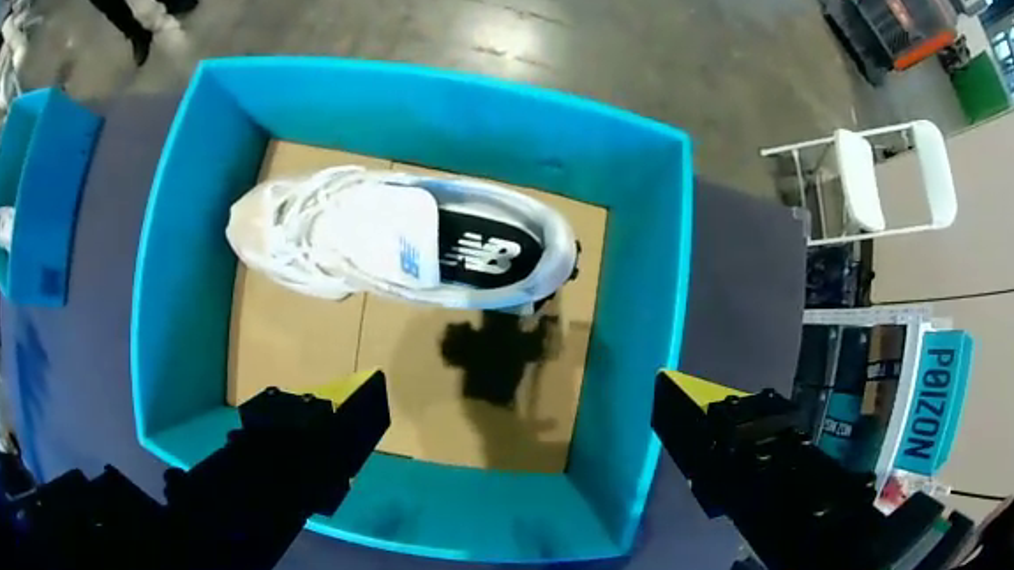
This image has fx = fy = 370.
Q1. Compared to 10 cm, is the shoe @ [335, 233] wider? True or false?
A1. False.

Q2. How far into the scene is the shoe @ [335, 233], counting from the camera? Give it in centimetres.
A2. 22.0 cm.

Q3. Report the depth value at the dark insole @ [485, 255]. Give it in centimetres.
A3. 28.9 cm.

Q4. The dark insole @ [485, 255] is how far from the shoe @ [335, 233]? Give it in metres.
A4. 0.116 m.

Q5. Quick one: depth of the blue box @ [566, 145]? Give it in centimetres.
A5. 26.3 cm.

